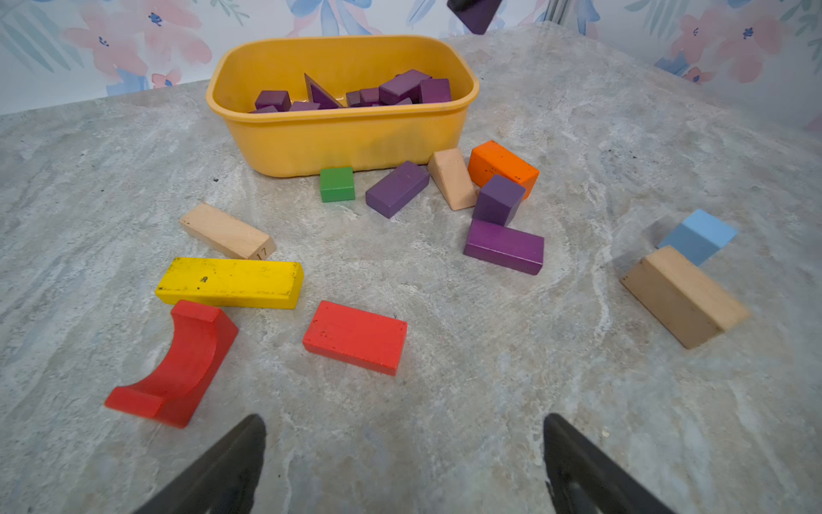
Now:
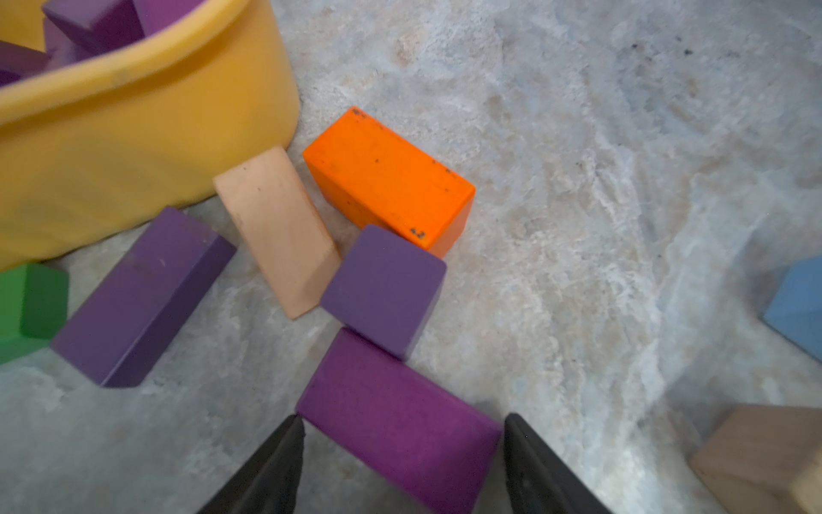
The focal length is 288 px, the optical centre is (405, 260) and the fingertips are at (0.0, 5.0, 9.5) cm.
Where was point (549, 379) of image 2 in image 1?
[563, 248]
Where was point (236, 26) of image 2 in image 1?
[464, 107]
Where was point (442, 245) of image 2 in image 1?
[526, 184]
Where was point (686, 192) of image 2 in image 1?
[628, 203]
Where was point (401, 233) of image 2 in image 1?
[510, 177]
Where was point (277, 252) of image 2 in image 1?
[453, 183]
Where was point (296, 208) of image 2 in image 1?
[462, 171]
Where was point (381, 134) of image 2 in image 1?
[502, 149]
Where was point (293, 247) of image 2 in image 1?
[459, 183]
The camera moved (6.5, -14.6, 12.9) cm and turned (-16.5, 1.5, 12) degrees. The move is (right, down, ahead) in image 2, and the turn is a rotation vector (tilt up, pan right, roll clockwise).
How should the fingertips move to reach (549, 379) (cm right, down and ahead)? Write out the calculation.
Same point in image 1: (563, 248)
Lens distortion: small
Without the rotation = (563, 248) rotated by (16.5, -1.5, -12) degrees = (549, 128)
Disparity in y = 128 - 379 = -251 px
Pixels from centre = 128 - 260 = -132 px
Depth = (focal length * move down - pixels from centre * move ahead) / disparity = (288 * (-14.6) - (-132) * 12.9) / (-251) = (-4204.8 - (-1702.8)) / (-251) = -2502 / (-251) = 10.0 cm
Right of the camera ~ 5.0 cm
Down from the camera ~ 3.9 cm
From the fingertips = (right, down, depth) - fingertips = (5.0, 3.9, 10.0) - (0.0, 5.0, 9.5) = (5.0, -1.1, 0.5) cm
Is that point where the fingertips would close? maybe
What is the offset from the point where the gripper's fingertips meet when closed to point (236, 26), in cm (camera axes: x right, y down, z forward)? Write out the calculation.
Same point in image 1: (464, 107)
Lens distortion: small
Without the rotation = (464, 107) rotated by (16.5, -1.5, -12) degrees = (419, -33)
Disparity in x = 419 - 236 = 183 px
Pixels from centre = 419 - 405 = 14 px
Depth = (focal length * move right - pixels from centre * move ahead) / disparity = (288 * 6.5 - 14 * 12.9) / 183 = (1872 - 180.6) / 183 = 1691.4 / 183 = 9.2 cm
Right of the camera ~ -5.4 cm
Down from the camera ~ -7.0 cm
From the fingertips = (right, down, depth) - fingertips = (-5.4, -7.0, 9.2) - (0.0, 5.0, 9.5) = (-5.4, -12.0, -0.3) cm
Is that point where the fingertips would close? no
